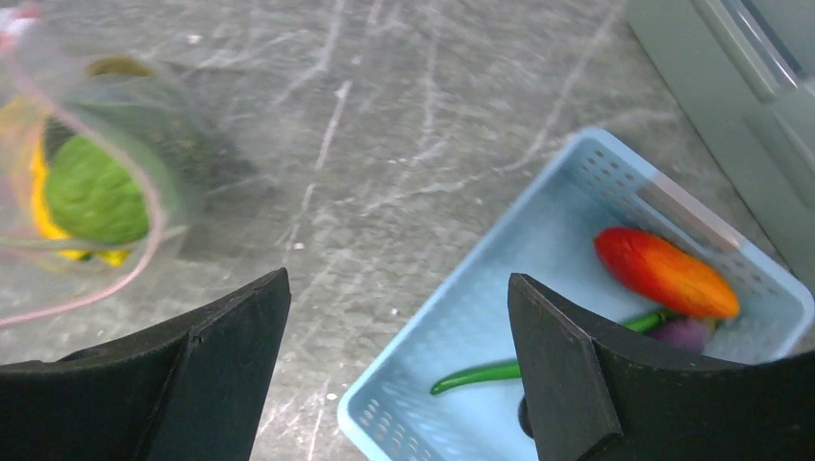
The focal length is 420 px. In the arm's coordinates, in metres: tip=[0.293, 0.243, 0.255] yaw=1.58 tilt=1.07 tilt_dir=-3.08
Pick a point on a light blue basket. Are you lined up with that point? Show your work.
Light blue basket: at (598, 189)
Spot straight below the gripper: (426, 296)
Offset right in the picture ≈ 0.149 m
Offset up in the picture ≈ 0.097 m
Picture right, in the arm's axes = (cos(yaw), sin(yaw)) = (cos(1.58), sin(1.58)) = (-0.009, 1.000)
Picture up, in the arm's axes = (-sin(yaw), cos(yaw)) = (-1.000, -0.009)
Move = offset right × picture right + offset up × picture up = 0.149 × (-0.009, 1.000) + 0.097 × (-1.000, -0.009) = (-0.098, 0.148) m
New position = tip + move = (0.293, 0.243) + (-0.098, 0.148) = (0.195, 0.391) m
Distance to move = √((-0.098)² + 0.148²) = 0.178 m
Lined up (within 0.02 m)? 0.178 ≥ 0.02, so no
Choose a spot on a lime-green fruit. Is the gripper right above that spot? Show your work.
Lime-green fruit: at (94, 201)
Spot straight below the gripper: (426, 296)
Offset right in the picture ≈ -0.210 m
Offset up in the picture ≈ 0.058 m
Picture right, in the arm's axes = (cos(yaw), sin(yaw)) = (cos(1.58), sin(1.58)) = (-0.009, 1.000)
Picture up, in the arm's axes = (-sin(yaw), cos(yaw)) = (-1.000, -0.009)
Move = offset right × picture right + offset up × picture up = -0.210 × (-0.009, 1.000) + 0.058 × (-1.000, -0.009) = (-0.056, -0.211) m
New position = tip + move = (0.293, 0.243) + (-0.056, -0.211) = (0.237, 0.032) m
Distance to move = √((-0.056)² + (-0.211)²) = 0.218 m
Lined up (within 0.02 m)? 0.218 ≥ 0.02, so no
